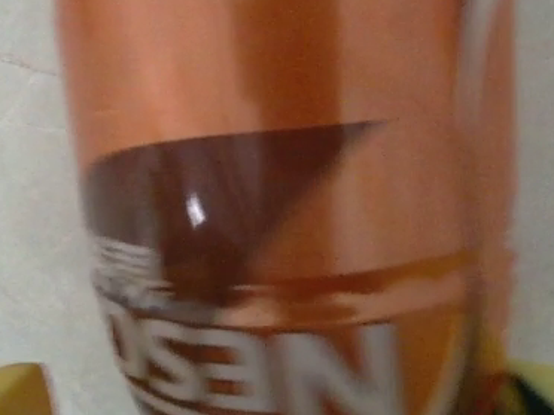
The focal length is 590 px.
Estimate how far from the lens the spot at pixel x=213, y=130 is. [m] approx. 0.076 m
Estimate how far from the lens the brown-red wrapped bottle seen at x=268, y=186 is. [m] approx. 0.074 m
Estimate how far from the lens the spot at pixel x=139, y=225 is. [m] approx. 0.079 m
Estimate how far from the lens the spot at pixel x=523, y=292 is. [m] approx. 0.115 m
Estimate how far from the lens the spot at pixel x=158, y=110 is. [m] approx. 0.079 m
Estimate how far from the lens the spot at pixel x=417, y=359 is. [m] approx. 0.076 m
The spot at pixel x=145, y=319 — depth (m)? approx. 0.079 m
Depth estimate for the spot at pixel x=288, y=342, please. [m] approx. 0.073 m
